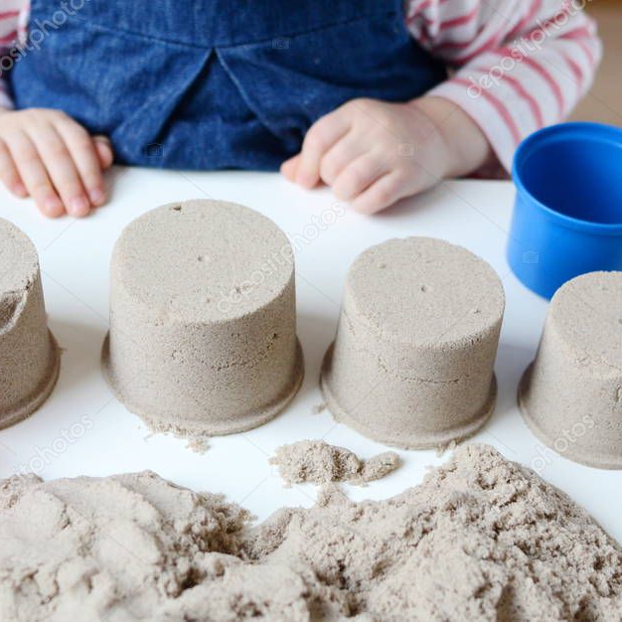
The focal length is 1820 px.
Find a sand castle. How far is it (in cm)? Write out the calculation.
Pixel: (204, 320)
Edges: (197, 200), (208, 433)
Apparent size = sqrt((208 - 197)^2 + (433 - 200)^2) = 233 px
Real size: about 11.4 cm
Depth = focal length * real size / apparent size = 1820 * 11.4 / 233 = 89.0 cm
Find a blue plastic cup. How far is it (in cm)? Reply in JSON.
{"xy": [585, 202], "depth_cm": 99.3}
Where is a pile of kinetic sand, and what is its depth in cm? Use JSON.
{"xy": [272, 560], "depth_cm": 82.5}
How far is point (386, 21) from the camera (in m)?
1.054
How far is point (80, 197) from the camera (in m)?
0.999
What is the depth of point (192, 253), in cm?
89.5
